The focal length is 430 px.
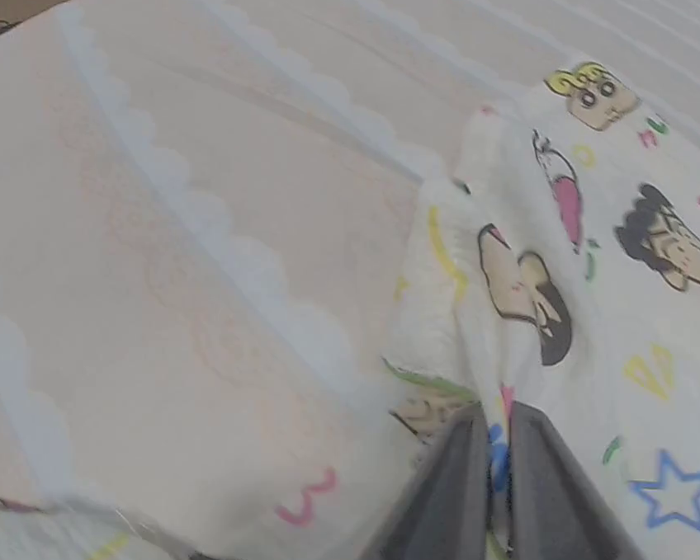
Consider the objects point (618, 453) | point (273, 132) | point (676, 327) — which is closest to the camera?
point (618, 453)

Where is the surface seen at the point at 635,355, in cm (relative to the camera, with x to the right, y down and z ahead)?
(8.9, 2.8, 11.9)

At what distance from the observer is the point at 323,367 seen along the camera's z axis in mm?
124

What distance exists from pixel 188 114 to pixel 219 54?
45mm

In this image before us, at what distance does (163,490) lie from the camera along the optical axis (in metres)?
0.109

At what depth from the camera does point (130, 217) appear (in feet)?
0.487

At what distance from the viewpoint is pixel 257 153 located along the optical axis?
16.4cm

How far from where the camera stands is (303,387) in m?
0.122

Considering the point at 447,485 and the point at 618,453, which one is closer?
the point at 447,485

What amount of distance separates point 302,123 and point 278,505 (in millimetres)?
136

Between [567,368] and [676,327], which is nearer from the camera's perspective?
[567,368]

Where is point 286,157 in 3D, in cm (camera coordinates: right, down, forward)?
(-2.6, -4.5, 16.4)

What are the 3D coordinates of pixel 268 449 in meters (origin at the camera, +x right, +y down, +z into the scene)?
(-0.022, 0.044, 0.114)

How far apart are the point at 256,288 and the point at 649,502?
129mm

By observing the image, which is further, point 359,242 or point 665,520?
point 359,242

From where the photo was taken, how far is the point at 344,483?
0.356 ft

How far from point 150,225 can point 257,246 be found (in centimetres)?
3.8

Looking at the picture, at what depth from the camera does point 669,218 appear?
0.146m

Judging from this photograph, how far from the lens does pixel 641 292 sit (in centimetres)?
13.2

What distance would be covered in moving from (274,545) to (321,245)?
8.7 cm

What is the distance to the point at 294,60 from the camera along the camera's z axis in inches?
7.69

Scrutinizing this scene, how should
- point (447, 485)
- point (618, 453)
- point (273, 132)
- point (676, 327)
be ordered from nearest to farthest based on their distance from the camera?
point (447, 485), point (618, 453), point (676, 327), point (273, 132)

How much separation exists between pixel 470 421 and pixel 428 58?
186mm
